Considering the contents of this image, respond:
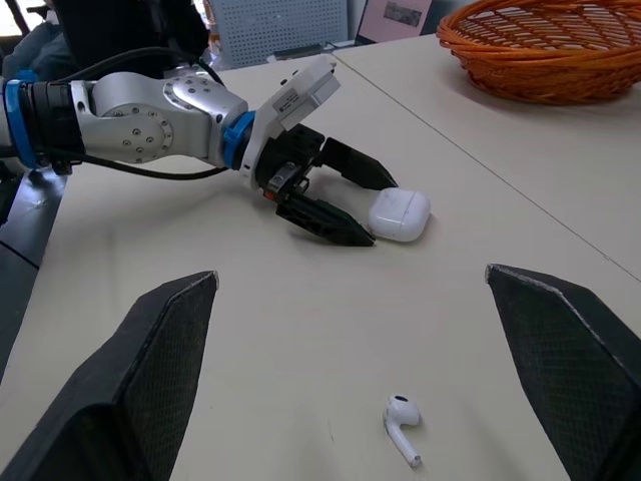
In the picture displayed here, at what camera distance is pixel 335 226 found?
11.25 inches

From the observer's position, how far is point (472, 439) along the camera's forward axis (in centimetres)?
17.8

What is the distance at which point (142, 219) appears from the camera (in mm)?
320

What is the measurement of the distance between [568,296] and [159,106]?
296 millimetres

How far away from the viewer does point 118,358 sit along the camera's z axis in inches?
2.44

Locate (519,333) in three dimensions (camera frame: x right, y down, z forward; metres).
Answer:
(0.045, 0.021, 0.088)

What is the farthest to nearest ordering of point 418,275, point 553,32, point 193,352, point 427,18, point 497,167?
point 427,18, point 553,32, point 497,167, point 418,275, point 193,352

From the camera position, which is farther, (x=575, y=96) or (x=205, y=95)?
(x=575, y=96)

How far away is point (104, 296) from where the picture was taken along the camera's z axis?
26.7cm

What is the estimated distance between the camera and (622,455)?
60 millimetres

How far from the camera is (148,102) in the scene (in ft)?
0.943

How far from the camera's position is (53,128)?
278mm

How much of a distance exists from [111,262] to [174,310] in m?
0.248

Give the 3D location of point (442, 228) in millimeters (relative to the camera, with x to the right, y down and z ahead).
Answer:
(92, -10, 300)

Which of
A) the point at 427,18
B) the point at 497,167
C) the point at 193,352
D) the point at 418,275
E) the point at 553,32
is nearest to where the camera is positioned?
the point at 193,352

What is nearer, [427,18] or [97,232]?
[97,232]

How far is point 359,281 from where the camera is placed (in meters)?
0.261

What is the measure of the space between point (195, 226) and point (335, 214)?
112mm

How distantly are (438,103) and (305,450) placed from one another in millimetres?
432

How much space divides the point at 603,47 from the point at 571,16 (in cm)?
7.1

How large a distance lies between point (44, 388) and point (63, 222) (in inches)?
6.28

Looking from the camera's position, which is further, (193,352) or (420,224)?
(420,224)

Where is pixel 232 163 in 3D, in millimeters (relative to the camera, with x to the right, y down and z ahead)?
(-72, -64, 315)
